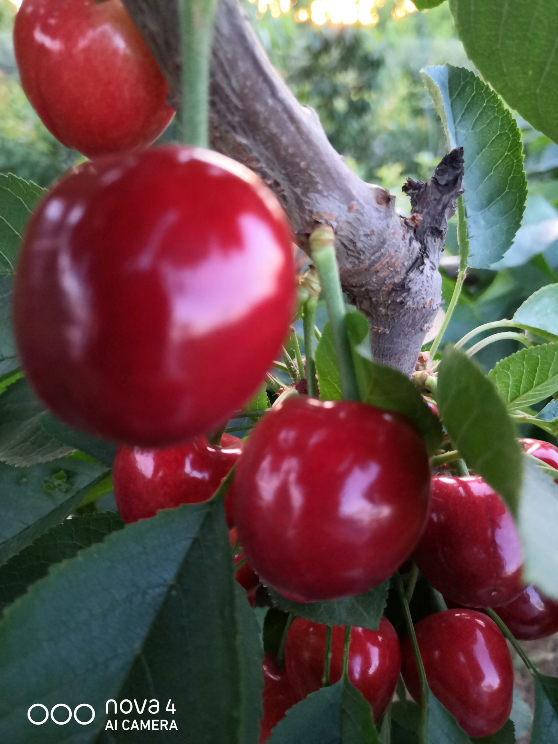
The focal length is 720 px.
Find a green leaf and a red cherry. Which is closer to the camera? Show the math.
Green leaf: at (482, 160), depth ≈ 17.2 cm
Red cherry: at (152, 294), depth ≈ 6.4 cm
Compare the depths: 6.4 < 17.2
Closer: red cherry
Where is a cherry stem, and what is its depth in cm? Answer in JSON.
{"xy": [335, 306], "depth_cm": 9.5}
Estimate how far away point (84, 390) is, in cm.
6.7
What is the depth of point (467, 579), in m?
0.126
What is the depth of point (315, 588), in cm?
9.2
